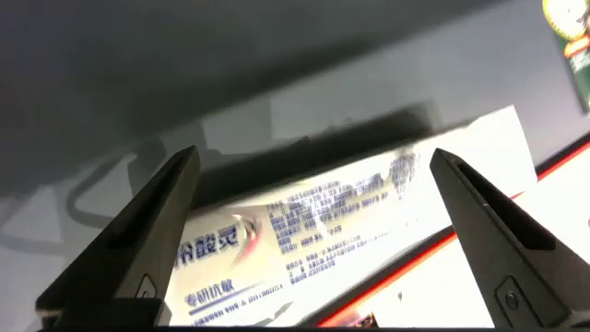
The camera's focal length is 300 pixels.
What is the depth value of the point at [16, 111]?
5.6 inches

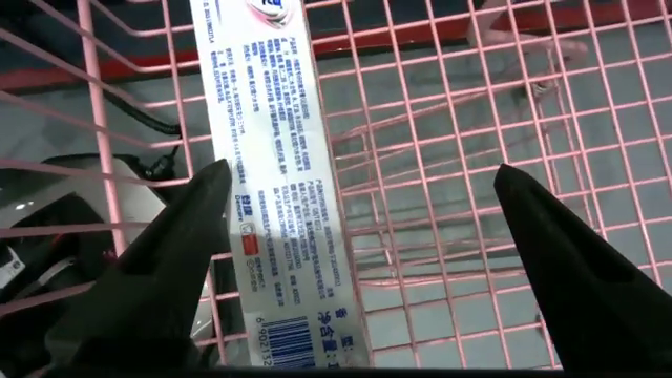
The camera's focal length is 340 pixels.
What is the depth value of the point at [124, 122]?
30.5 inches

